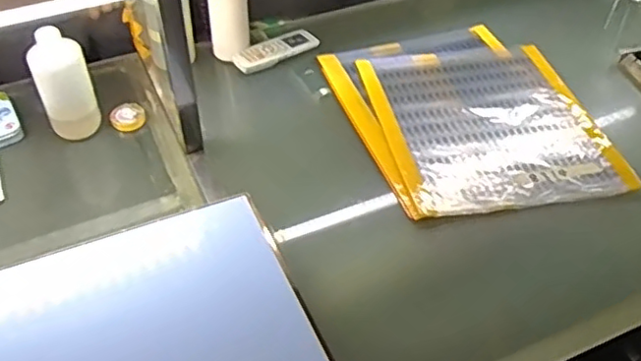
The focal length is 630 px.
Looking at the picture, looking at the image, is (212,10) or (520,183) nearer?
(520,183)

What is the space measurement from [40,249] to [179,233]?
0.610 ft

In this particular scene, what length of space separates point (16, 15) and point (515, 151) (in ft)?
2.405

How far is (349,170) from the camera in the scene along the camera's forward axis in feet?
4.176

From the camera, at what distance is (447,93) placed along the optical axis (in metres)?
1.086

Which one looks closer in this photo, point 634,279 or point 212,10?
point 634,279

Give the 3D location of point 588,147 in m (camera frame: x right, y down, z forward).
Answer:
(0.420, -0.052, 0.993)

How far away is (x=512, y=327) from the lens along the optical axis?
2.680 ft

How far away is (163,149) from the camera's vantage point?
0.970 meters

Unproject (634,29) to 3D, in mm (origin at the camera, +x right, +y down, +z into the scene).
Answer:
(689, -332, 1395)

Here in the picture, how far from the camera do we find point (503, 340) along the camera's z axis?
81.2cm

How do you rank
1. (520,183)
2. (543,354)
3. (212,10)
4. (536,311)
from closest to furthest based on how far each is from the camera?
1. (543,354)
2. (536,311)
3. (520,183)
4. (212,10)

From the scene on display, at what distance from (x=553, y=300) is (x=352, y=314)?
0.261m

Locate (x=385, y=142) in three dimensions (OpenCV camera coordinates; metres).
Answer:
(0.102, -0.060, 0.981)

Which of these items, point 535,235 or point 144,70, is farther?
point 144,70

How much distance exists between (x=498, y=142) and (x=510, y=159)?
0.142ft

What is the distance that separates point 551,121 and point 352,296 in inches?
18.23

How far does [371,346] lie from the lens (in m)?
0.820

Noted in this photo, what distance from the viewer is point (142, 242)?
885 millimetres

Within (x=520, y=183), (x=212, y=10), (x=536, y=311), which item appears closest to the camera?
(x=536, y=311)

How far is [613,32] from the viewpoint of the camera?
4.536ft

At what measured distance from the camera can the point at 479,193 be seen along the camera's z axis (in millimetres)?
915

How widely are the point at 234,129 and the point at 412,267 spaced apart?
1.603ft
